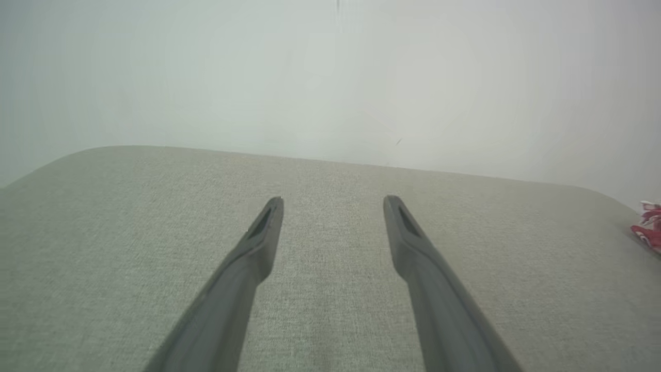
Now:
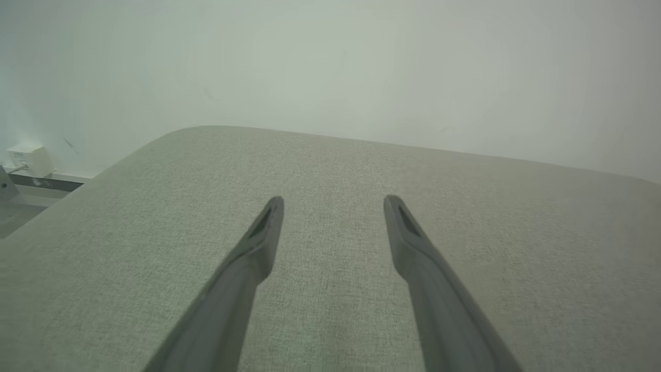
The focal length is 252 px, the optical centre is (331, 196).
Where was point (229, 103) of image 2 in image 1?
[151, 115]
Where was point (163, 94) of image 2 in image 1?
[68, 105]
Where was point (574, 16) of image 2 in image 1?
[520, 29]
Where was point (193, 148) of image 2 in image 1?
[82, 181]
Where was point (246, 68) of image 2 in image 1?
[169, 75]
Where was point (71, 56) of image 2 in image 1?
out of view
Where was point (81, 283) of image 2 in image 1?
out of view
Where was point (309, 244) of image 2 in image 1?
hidden
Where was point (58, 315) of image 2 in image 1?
out of view
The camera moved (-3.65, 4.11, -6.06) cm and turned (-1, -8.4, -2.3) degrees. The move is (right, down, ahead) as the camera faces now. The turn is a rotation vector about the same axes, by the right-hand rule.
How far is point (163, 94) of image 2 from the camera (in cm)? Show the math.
Same point in image 1: (68, 105)
Lens distortion: too large to triangulate
Depth ≈ 61.9 cm
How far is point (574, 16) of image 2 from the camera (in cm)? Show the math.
Same point in image 1: (520, 29)
Lens distortion: too large to triangulate
Depth ≈ 49.0 cm
